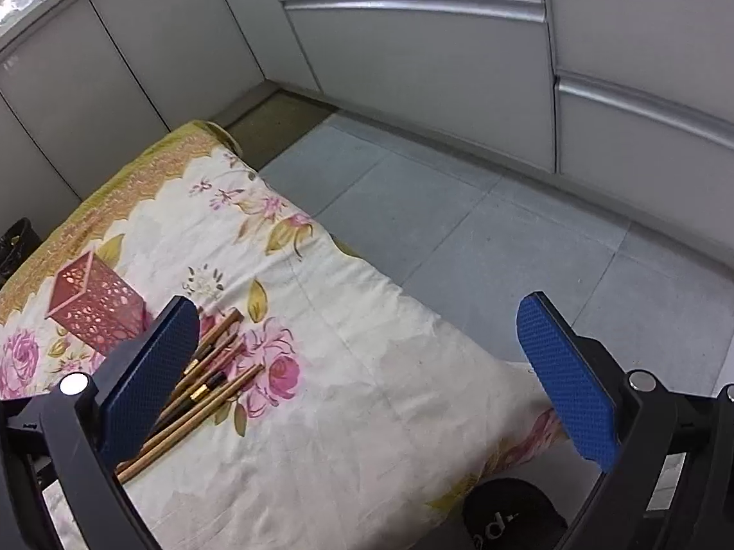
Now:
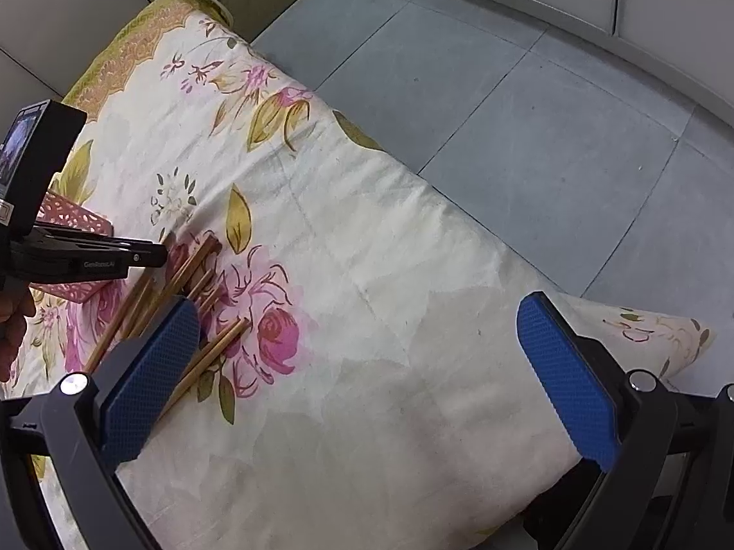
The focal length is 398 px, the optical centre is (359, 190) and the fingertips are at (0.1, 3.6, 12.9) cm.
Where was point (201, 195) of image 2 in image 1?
[227, 283]
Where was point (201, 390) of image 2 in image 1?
[219, 415]
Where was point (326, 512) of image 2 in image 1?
[312, 493]
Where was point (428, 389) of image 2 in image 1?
[387, 398]
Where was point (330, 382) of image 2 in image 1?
[320, 400]
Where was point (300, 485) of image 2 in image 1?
[293, 475]
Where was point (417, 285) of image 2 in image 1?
[381, 336]
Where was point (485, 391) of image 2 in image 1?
[425, 396]
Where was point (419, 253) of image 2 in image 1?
[383, 317]
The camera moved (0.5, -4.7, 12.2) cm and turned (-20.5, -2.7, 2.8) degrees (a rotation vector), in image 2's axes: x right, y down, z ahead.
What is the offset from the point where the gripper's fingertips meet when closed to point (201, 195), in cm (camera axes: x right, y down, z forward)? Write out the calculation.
Same point in image 1: (227, 283)
Lens distortion: too large to triangulate
Depth ≈ 29.9 cm
Right of the camera ≈ -12.6 cm
Down from the camera ≈ 0.4 cm
Offset = (right, down, depth) - fingertips = (-12.6, 0.4, 29.9) - (0.1, 3.6, 12.9) = (-12.7, -3.2, 17.0) cm
Would closing now pinch that exact spot? no
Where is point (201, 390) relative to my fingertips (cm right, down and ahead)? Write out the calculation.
Same point in image 1: (219, 415)
Lens distortion: too large to triangulate
Depth ≈ 22.4 cm
Right of the camera ≈ -10.5 cm
Down from the camera ≈ 13.3 cm
Offset = (right, down, depth) - fingertips = (-10.5, 13.3, 22.4) - (0.1, 3.6, 12.9) = (-10.6, 9.7, 9.5) cm
Would closing now pinch that exact spot? no
